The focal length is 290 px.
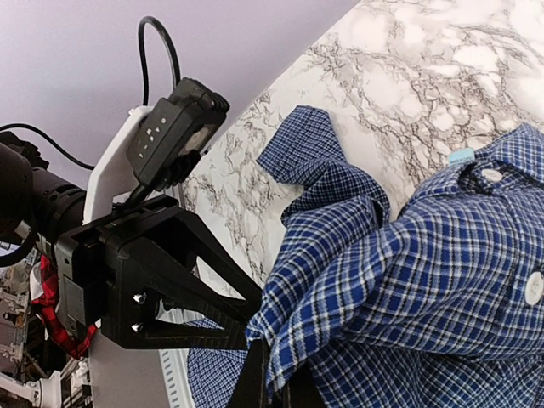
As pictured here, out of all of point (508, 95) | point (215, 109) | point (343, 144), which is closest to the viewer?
point (215, 109)

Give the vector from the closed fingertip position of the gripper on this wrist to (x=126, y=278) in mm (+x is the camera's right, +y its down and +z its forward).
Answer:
(-67, -16, 32)

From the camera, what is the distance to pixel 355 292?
7.6 centimetres

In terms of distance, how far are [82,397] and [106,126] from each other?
0.668m

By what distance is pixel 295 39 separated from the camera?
0.499 meters

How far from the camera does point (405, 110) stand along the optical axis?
28.5cm

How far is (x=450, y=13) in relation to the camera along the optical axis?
0.278m

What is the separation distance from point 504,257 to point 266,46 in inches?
20.58

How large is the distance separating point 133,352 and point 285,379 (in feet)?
1.699

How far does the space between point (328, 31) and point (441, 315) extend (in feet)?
1.566

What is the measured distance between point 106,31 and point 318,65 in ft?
1.170

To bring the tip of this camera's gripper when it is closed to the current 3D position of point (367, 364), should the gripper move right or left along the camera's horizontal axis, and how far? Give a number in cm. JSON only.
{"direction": "right", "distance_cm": 3.8}

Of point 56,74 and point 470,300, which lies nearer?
point 470,300

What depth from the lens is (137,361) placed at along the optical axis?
0.439 metres

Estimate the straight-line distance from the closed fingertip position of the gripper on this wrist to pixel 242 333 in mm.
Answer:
47

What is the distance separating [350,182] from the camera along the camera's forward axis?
0.267 metres

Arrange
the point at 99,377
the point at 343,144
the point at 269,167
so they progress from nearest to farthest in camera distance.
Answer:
the point at 343,144, the point at 269,167, the point at 99,377

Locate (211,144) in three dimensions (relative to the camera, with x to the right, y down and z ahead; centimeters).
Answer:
(-10.7, -11.3, 56.9)

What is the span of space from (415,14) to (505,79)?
0.183 m

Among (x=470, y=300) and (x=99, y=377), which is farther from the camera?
(x=99, y=377)

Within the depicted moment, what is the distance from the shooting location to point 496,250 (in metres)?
0.088

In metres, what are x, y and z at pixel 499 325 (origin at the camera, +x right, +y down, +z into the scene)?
(0.105, 0.055, 0.094)

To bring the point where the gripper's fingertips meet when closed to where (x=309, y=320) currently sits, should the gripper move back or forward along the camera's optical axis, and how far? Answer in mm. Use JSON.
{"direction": "back", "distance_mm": 21}

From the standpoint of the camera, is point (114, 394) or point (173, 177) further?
point (114, 394)

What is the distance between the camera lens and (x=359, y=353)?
0.094 meters

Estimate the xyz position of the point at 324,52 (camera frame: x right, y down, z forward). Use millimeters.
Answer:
(94, -238, 420)

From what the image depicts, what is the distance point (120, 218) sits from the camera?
14.7cm
